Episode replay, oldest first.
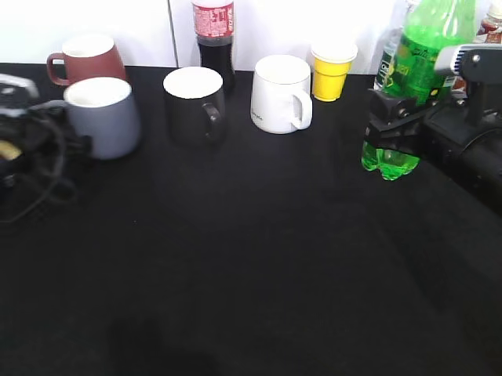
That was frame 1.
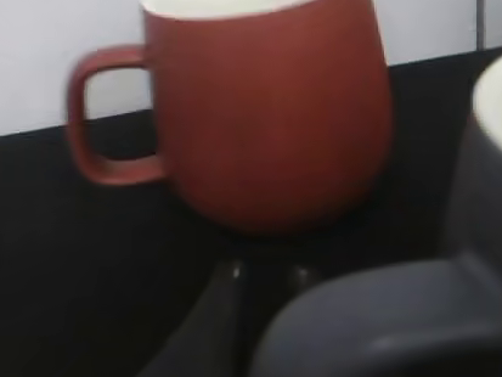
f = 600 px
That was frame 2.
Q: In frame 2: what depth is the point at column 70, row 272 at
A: about 8 in
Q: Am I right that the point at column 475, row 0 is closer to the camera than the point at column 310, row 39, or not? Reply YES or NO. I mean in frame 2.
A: NO
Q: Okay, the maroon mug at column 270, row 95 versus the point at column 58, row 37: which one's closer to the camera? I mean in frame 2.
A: the maroon mug at column 270, row 95
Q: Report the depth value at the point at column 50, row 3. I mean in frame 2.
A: about 11 in
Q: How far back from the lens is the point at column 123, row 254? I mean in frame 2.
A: about 8 in
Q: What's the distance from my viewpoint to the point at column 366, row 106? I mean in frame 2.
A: about 8 in
